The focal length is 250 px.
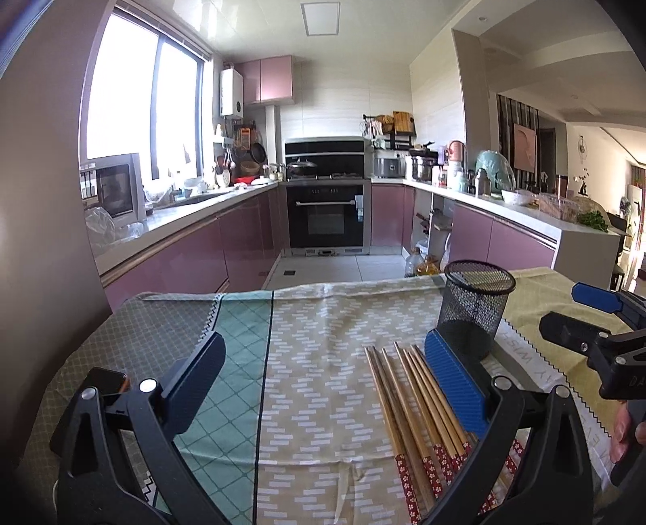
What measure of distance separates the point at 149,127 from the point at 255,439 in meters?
1.86

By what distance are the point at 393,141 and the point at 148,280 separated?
9.107 feet

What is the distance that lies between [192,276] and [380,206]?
1940 mm

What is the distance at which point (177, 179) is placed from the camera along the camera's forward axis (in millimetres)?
1401

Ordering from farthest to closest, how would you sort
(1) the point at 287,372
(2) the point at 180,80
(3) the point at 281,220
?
(3) the point at 281,220 > (2) the point at 180,80 > (1) the point at 287,372

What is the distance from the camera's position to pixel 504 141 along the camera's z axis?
2.46m

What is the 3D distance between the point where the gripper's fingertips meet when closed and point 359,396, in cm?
13.2

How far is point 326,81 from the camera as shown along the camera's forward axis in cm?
233.3

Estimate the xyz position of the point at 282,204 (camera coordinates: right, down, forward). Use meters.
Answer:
(-0.406, -0.548, 2.354)

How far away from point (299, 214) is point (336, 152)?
84.6 centimetres

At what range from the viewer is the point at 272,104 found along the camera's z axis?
2358 mm

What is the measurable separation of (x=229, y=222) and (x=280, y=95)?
1852 millimetres

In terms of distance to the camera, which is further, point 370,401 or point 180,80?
point 180,80

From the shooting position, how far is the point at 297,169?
238.4 centimetres

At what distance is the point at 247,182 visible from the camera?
2232mm

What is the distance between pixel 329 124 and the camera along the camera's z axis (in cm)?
254.0

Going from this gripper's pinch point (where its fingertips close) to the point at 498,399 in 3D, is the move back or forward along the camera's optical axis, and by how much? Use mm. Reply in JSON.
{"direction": "back", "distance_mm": 76}

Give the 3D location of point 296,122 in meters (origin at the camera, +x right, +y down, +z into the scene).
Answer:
(-0.323, -1.600, 2.531)

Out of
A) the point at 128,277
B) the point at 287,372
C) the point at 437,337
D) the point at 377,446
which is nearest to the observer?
the point at 437,337

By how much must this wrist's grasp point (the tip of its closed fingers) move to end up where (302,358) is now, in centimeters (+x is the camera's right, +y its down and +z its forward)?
(-2.5, 7.5, 13.7)

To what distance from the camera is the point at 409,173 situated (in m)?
2.28

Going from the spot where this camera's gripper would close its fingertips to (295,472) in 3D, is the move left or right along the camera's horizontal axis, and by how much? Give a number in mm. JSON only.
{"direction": "left", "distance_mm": 22}

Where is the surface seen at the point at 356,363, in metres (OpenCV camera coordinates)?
(0.035, 0.113, 0.258)

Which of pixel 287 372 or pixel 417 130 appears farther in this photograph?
pixel 417 130

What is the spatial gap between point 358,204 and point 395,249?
61.7 centimetres

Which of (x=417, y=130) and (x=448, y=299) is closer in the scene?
(x=448, y=299)

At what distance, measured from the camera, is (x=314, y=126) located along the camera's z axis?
8.373ft
